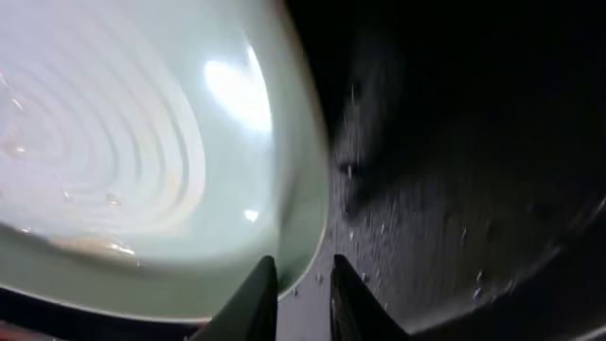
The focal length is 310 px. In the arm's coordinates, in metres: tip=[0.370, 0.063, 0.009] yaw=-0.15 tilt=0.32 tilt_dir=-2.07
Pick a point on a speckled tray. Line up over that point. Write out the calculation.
Speckled tray: at (454, 188)
Going straight down, the gripper lands at: (304, 241)
Error right in the image ≈ 0.041 m
Error up in the image ≈ 0.029 m
Image right, in the arm's axes = (cos(yaw), sin(yaw)) = (cos(-0.15), sin(-0.15)) = (0.989, -0.149)
Image up, in the arm's axes = (-sin(yaw), cos(yaw)) = (0.149, 0.989)
Move = error right · image right + error up · image up = 0.041 · (0.989, -0.149) + 0.029 · (0.149, 0.989) = (0.045, 0.023) m
Target = tip + move = (0.370, 0.063) + (0.045, 0.023) = (0.415, 0.086) m
Distance to move = √(0.045² + 0.023²) = 0.051 m
Already lined up (within 0.02 m)? 0.051 ≥ 0.02, so no
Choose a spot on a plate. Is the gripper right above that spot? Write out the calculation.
Plate: at (142, 142)
Going straight down, the gripper lands at: (304, 241)
Error right in the image ≈ -0.051 m
Error up in the image ≈ 0.033 m
Image right, in the arm's axes = (cos(yaw), sin(yaw)) = (cos(-0.15), sin(-0.15)) = (0.989, -0.149)
Image up, in the arm's axes = (-sin(yaw), cos(yaw)) = (0.149, 0.989)
Move = error right · image right + error up · image up = -0.051 · (0.989, -0.149) + 0.033 · (0.149, 0.989) = (-0.046, 0.040) m
Target = tip + move = (0.370, 0.063) + (-0.046, 0.040) = (0.324, 0.103) m
Distance to move = √((-0.046)² + 0.040²) = 0.061 m
Lined up (within 0.02 m)? 0.061 ≥ 0.02, so no
